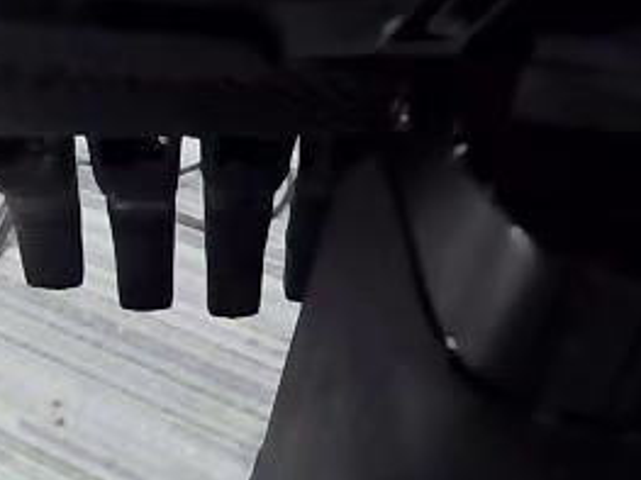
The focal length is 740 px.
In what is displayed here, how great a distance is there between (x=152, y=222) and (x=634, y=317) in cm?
10.8

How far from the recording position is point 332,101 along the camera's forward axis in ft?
0.232

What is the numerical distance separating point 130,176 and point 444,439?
80 millimetres

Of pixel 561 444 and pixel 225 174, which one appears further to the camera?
pixel 225 174

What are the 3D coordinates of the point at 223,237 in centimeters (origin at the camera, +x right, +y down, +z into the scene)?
(-1.8, 0.0, 13.6)

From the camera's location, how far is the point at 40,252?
0.143 metres

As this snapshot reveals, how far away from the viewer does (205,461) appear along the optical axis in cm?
62.7

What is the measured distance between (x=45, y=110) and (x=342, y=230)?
36mm

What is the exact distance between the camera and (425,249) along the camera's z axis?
62 mm

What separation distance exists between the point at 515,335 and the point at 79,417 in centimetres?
66.8

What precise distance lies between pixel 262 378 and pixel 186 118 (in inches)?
23.18

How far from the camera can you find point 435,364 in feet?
0.201

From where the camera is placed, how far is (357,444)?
0.240 feet

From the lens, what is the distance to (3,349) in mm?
690

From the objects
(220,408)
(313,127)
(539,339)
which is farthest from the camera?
(220,408)

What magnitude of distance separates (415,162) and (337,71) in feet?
0.033

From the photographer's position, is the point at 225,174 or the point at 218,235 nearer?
the point at 225,174

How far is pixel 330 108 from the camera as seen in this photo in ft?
0.237

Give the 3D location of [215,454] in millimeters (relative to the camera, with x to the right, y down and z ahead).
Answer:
(-93, 190, 629)

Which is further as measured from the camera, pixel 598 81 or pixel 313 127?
pixel 313 127

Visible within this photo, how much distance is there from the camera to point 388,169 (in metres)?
0.066

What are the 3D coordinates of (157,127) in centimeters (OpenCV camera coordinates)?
(-1.9, -1.3, 8.8)

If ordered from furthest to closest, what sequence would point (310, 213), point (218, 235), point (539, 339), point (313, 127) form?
point (218, 235) > point (310, 213) > point (313, 127) > point (539, 339)
